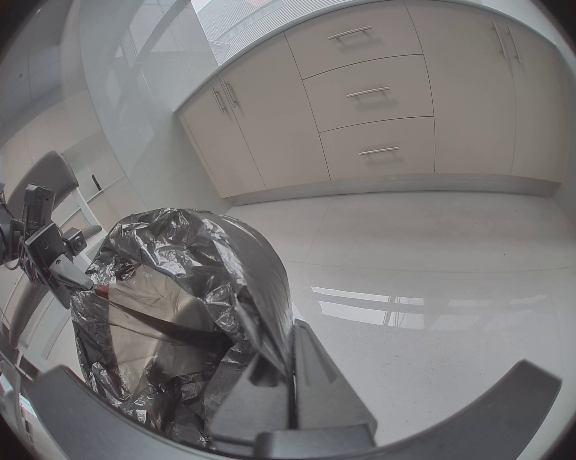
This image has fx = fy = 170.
Check if point [421, 228] is closer to camera than point [279, 109].
=> Yes
For point [411, 141] and point [312, 123], which is farther from the camera?
=> Point [312, 123]
Estimate the true distance between point [175, 114] and point [383, 144]. No need to be exact.
=> Approx. 46 inches
Does point [341, 91] appear closer to the camera than point [175, 114] in this picture?
=> Yes
What's the depth to point [383, 144]? No need to be exact.
=> Approx. 22 inches
